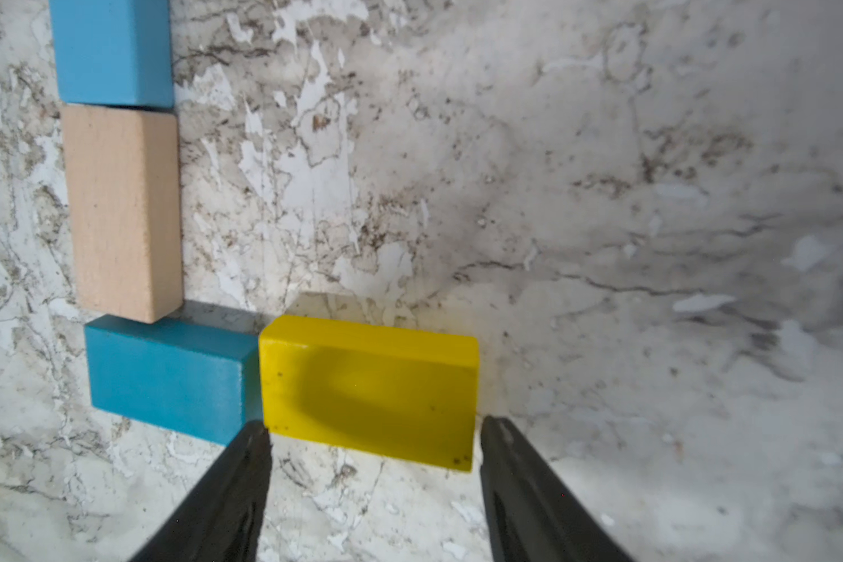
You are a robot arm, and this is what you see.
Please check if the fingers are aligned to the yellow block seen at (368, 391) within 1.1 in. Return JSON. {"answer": true}
